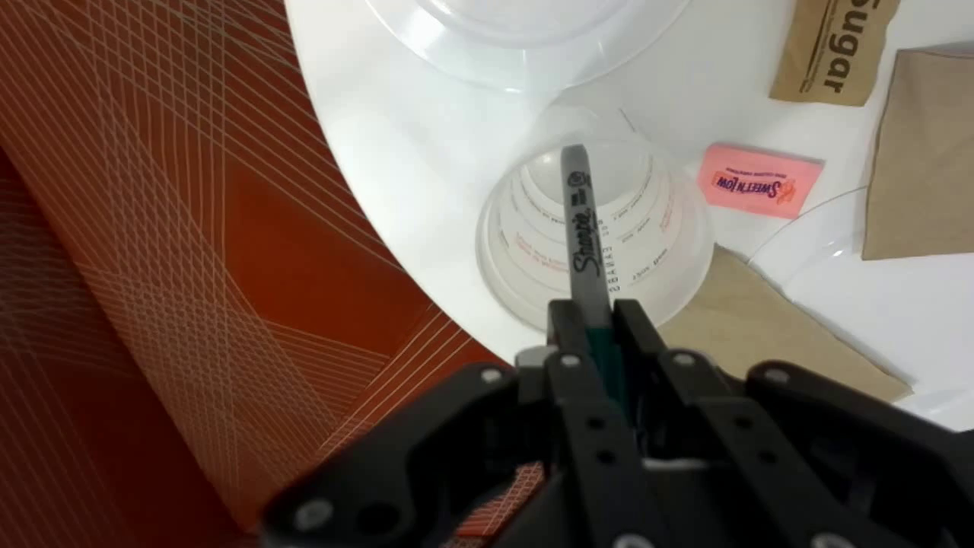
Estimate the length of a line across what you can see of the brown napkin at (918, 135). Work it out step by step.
True size ≈ 11.1 cm
Opposite edges: (918, 50), (918, 255)
Size in pixels = 255 − 50 = 205 px
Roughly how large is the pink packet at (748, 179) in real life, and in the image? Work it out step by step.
True size ≈ 6.2 cm
Opposite edges: (700, 171), (809, 191)
Size in pixels = √((809 − 700)² + (191 − 171)²) = 111 px
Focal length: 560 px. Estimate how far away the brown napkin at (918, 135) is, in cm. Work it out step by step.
Depth = focal length × true size / size in pixels = 560 × 11.1 / 205 = 30.3 cm
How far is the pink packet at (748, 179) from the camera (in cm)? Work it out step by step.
Depth = focal length × true size / size in pixels = 560 × 6.2 / 111 = 31.3 cm
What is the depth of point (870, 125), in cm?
29.1
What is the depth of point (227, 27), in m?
0.56
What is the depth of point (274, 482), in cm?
93.0
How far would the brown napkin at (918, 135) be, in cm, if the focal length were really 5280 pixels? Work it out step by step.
Depth = focal length × true size / size in pixels = 5280 × 11.1 / 205 = 285.9 cm
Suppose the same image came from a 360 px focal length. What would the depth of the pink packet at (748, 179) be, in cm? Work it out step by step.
Depth = focal length × true size / size in pixels = 360 × 6.2 / 111 = 20.1 cm
